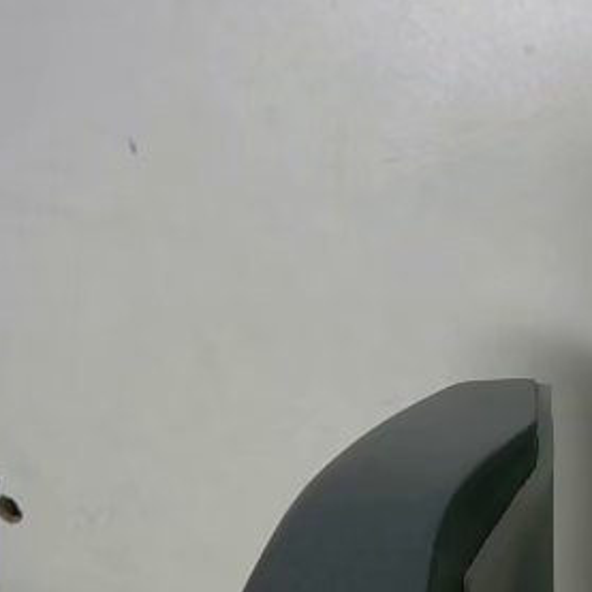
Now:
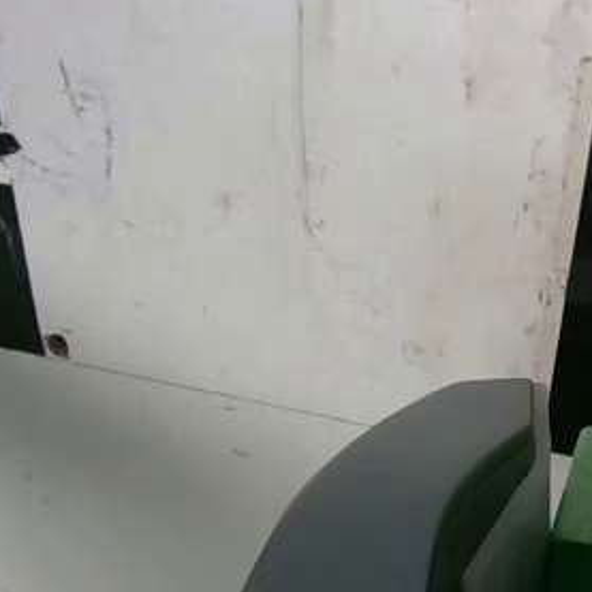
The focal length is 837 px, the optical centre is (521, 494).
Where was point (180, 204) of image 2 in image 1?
out of view
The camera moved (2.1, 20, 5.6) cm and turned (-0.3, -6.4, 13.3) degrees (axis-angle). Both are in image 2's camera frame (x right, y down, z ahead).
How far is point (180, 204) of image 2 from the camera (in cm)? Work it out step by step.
In image 1: out of view, so can't triangulate
Estimated depth ≈ 24.4 cm
